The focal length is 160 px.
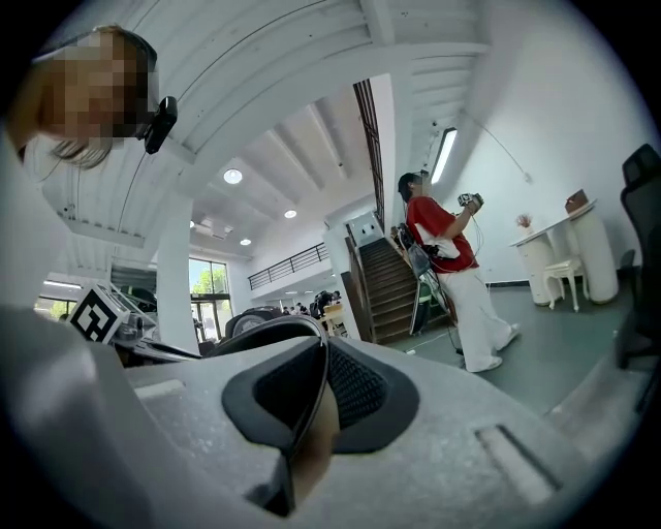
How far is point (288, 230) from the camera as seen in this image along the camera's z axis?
23.170 ft

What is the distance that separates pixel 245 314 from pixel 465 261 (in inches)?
46.81

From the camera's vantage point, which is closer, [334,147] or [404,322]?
[404,322]

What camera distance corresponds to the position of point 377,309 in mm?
2807

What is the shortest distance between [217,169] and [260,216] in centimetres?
524.6

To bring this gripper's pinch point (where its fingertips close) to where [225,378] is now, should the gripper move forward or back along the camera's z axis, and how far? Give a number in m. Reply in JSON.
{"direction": "back", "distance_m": 0.057}

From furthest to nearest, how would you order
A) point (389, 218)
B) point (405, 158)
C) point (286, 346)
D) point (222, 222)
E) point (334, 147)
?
point (222, 222) → point (334, 147) → point (389, 218) → point (405, 158) → point (286, 346)

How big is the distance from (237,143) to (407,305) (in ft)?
10.54

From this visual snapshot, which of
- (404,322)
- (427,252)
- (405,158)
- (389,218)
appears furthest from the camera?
(389,218)

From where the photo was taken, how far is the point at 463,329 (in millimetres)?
850

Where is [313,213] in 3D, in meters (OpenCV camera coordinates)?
(-0.593, -2.028, 6.715)

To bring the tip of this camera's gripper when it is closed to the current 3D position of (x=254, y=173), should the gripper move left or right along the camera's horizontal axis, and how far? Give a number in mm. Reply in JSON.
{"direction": "left", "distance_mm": 2275}

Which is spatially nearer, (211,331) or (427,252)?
(427,252)

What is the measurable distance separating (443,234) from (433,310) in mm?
1888

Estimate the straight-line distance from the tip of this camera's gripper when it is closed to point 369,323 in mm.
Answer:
2559

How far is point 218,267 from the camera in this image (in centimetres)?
630.5

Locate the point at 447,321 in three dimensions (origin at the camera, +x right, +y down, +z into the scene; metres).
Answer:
(1.771, 0.919, 1.865)

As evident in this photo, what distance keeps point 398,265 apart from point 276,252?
17.481ft

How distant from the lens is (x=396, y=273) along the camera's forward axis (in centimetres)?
354.1

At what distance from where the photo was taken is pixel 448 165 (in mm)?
2230

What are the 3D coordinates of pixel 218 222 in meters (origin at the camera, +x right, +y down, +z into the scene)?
(-4.144, -1.401, 5.198)

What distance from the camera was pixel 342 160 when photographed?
5.34 meters

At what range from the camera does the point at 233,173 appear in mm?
3530

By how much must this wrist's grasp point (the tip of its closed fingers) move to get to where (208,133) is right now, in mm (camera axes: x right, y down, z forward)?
(-1104, -1229, 898)

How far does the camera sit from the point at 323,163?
526.6 cm

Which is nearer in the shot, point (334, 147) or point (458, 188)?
point (458, 188)

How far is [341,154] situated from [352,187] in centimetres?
151.2
